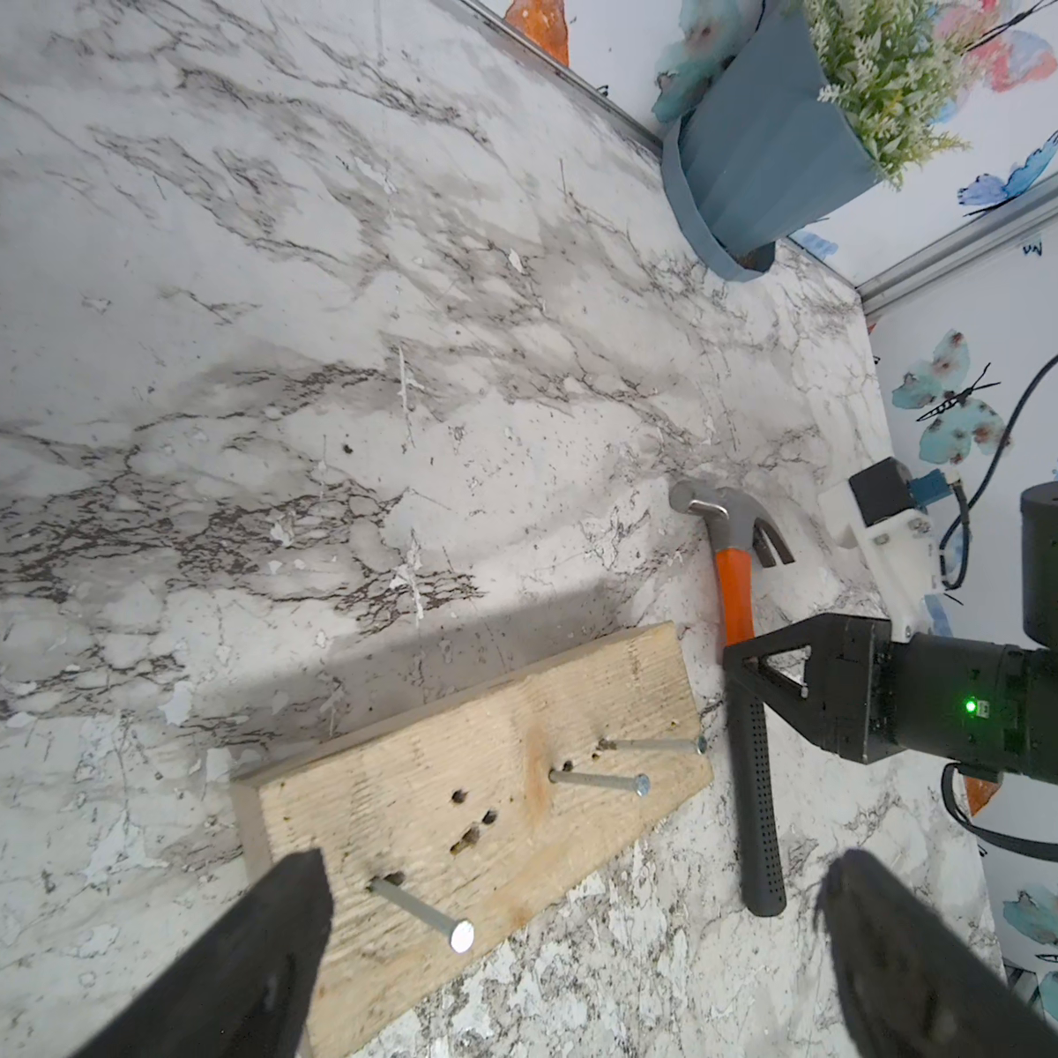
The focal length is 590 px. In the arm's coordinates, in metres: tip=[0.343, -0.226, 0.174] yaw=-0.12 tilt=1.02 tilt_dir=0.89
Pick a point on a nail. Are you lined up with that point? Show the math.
Nail: pixel (637, 784)
Going straight down, the gripper lands at: (306, 823)
Gap right in the image ~ 0.091 m
Gap up in the image ~ 0.010 m
Image right, in the arm's axes = (cos(yaw), sin(yaw)) = (cos(-0.12), sin(-0.12)) = (0.993, -0.120)
Image up, in the arm's axes = (-sin(yaw), cos(yaw)) = (0.120, 0.993)
Move = gap right * image right + gap up * image up = 0.091 * (0.993, -0.120) + 0.010 * (0.120, 0.993) = (0.092, -0.001) m
New position = tip + move = (0.343, -0.226) + (0.092, -0.001) = (0.435, -0.227) m
Distance to move = sqrt(0.092**2 + (-0.001)**2) = 0.092 m
Lined up (within 0.02 m)? 0.092 >= 0.02, so no
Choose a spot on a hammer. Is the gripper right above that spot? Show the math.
Hammer: pixel (737, 519)
Going straight down, the gripper lands at: (306, 823)
Gap right in the image ~ 0.268 m
Gap up in the image ~ 0.163 m
Image right, in the arm's axes = (cos(yaw), sin(yaw)) = (cos(-0.12), sin(-0.12)) = (0.993, -0.120)
Image up, in the arm's axes = (-sin(yaw), cos(yaw)) = (0.120, 0.993)
Move = gap right * image right + gap up * image up = 0.268 * (0.993, -0.120) + 0.163 * (0.120, 0.993) = (0.286, 0.130) m
New position = tip + move = (0.343, -0.226) + (0.286, 0.130) = (0.629, -0.096) m
Distance to move = sqrt(0.286**2 + 0.130**2) = 0.314 m
Lined up (within 0.02 m)? 0.314 >= 0.02, so no
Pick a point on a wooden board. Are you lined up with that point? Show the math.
Wooden board: pixel (367, 802)
Going straight down, the gripper lands at: (306, 823)
Gap right in the image ~ 0.019 m
Gap up in the image ~ 0.005 m
Image right, in the arm's axes = (cos(yaw), sin(yaw)) = (cos(-0.12), sin(-0.12)) = (0.993, -0.120)
Image up, in the arm's axes = (-sin(yaw), cos(yaw)) = (0.120, 0.993)
Move = gap right * image right + gap up * image up = 0.019 * (0.993, -0.120) + 0.005 * (0.120, 0.993) = (0.019, 0.003) m
New position = tip + move = (0.343, -0.226) + (0.019, 0.003) = (0.362, -0.223) m
Distance to move = sqrt(0.019**2 + 0.003**2) = 0.019 m
Lined up (within 0.02 m)? 0.019 < 0.02, so yes
